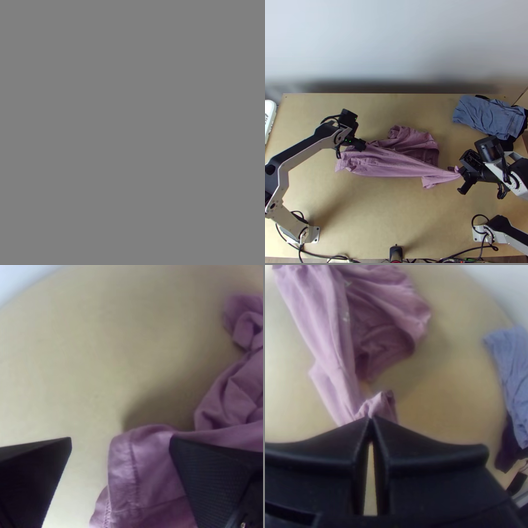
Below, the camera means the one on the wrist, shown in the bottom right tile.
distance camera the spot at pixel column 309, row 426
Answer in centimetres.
24.3 centimetres

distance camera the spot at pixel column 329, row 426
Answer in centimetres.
25.0 centimetres

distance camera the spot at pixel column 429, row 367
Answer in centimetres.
29.9 centimetres

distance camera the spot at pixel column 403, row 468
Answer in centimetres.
4.0 centimetres

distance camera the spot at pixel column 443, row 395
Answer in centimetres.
29.8 centimetres

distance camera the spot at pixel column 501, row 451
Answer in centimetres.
30.7 centimetres

